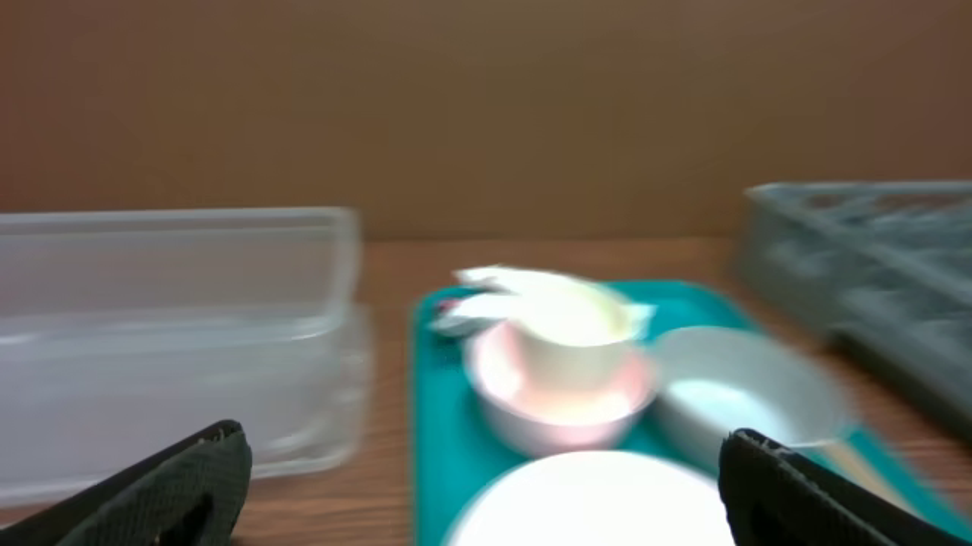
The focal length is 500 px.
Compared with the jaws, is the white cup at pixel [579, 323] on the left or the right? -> right
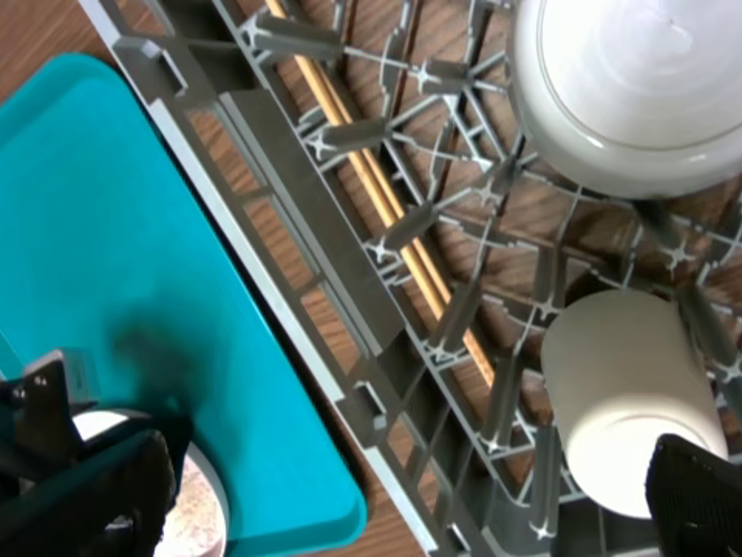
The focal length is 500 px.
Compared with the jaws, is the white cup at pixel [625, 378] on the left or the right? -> right
